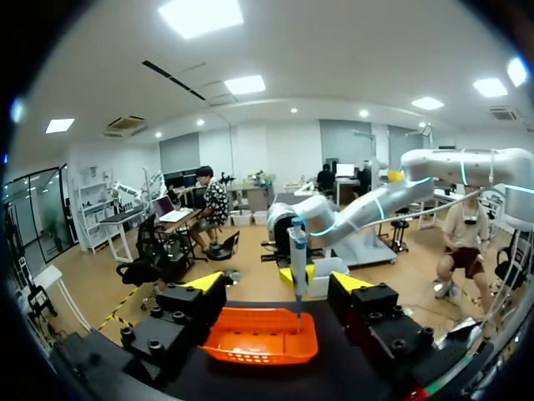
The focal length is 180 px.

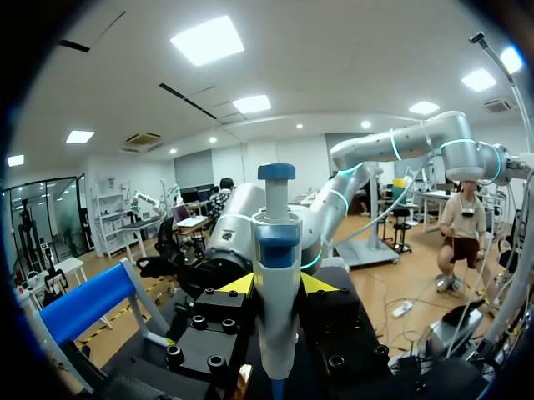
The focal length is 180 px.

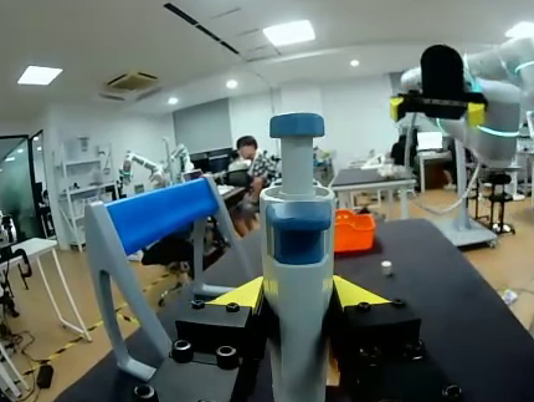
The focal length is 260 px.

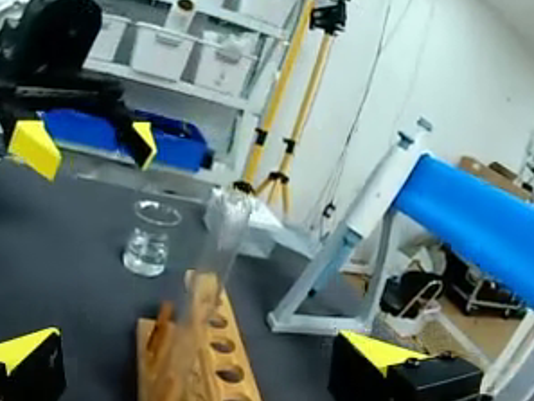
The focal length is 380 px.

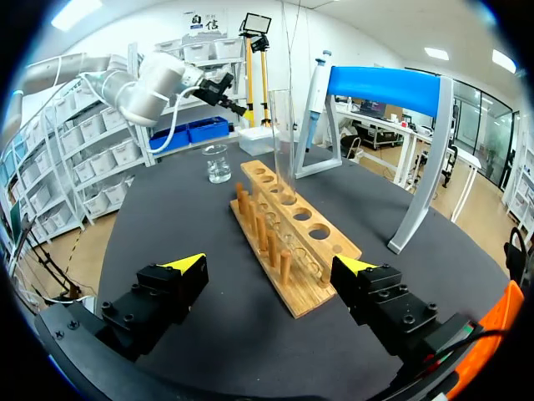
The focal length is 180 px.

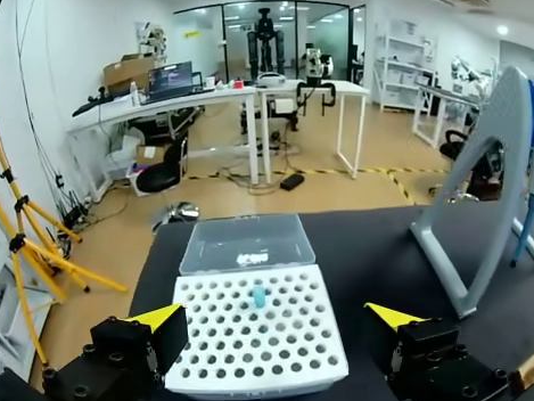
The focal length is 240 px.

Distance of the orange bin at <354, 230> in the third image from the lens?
0.69 meters

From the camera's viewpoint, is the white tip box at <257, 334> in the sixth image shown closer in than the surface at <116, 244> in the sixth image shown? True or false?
true

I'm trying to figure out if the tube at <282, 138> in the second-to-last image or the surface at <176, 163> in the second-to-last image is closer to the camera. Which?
the tube at <282, 138> in the second-to-last image

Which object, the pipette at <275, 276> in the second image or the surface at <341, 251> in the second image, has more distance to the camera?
the surface at <341, 251> in the second image

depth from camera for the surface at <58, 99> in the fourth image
0.28 meters

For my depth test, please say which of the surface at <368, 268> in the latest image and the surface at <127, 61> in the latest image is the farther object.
the surface at <127, 61> in the latest image

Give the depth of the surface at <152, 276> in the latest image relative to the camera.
0.28 meters

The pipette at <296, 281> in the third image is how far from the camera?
0.09 meters

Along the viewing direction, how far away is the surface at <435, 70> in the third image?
0.28 meters

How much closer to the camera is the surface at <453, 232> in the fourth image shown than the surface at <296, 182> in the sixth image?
1.53 meters

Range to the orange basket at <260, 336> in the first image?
0.43 meters

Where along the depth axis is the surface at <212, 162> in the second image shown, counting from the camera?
5.48 meters

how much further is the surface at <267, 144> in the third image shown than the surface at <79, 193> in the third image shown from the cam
1.86 meters

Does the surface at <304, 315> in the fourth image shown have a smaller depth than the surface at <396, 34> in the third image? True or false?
true

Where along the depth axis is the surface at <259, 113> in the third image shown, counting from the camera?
5.54 meters

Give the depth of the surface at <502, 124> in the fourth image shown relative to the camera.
3.27 meters

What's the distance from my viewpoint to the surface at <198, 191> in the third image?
0.48 meters

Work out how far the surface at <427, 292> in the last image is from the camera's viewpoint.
0.24 meters

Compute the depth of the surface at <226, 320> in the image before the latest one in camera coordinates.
0.16 meters

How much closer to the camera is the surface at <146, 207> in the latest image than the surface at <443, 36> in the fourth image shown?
0.97 meters

